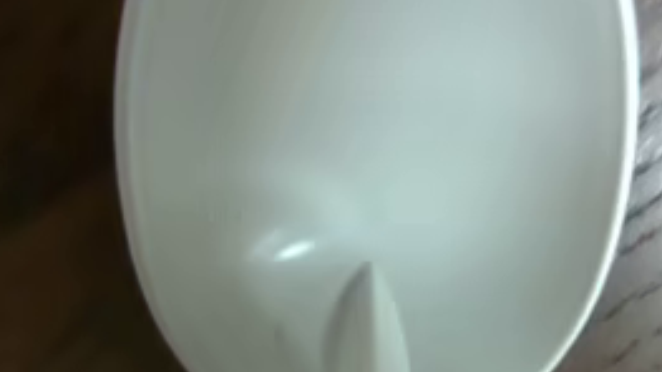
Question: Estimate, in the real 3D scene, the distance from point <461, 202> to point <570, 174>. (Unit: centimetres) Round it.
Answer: The actual distance between point <461, 202> and point <570, 174> is close to 1cm.

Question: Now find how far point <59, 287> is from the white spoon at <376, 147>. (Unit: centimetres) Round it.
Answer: The real-world distance between the white spoon at <376, 147> and point <59, 287> is approximately 3cm.

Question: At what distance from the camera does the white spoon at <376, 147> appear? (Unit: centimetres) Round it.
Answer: From the viewpoint of this photo, the white spoon at <376, 147> is 7cm away.

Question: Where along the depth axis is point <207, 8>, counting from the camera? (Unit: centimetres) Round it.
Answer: The distance from the camera to point <207, 8> is 7cm.

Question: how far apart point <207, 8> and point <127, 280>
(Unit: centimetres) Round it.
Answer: Between point <207, 8> and point <127, 280>, the distance is 3cm.

